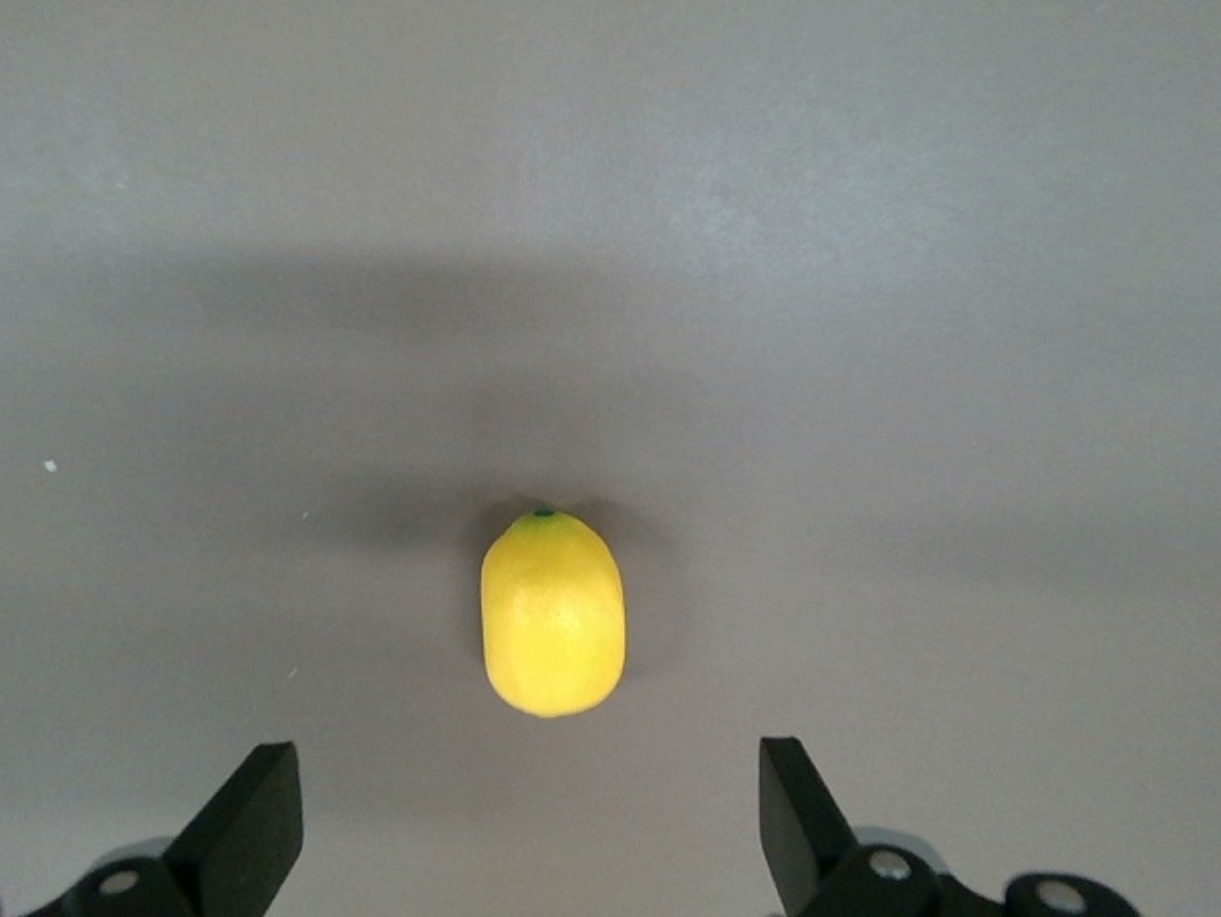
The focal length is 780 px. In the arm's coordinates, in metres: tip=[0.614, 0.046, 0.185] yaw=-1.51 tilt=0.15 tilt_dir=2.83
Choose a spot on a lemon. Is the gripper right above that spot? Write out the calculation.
Lemon: pixel (551, 581)
Spot straight below the gripper: (575, 496)
Error right in the image ≈ -0.007 m
Error up in the image ≈ -0.020 m
Image right, in the arm's axes = (cos(yaw), sin(yaw)) = (cos(-1.51), sin(-1.51)) = (0.061, -0.998)
Image up, in the arm's axes = (-sin(yaw), cos(yaw)) = (0.998, 0.061)
Move = error right * image right + error up * image up = -0.007 * (0.061, -0.998) + (-0.020) * (0.998, 0.061) = (-0.020, 0.006) m
Goal = tip + move = (0.614, 0.046) + (-0.020, 0.006) = (0.594, 0.052) m
Distance to move = sqrt((-0.020)^2 + 0.006^2) = 0.021 m
Lined up (within 0.02 m)? 0.021 >= 0.02, so no
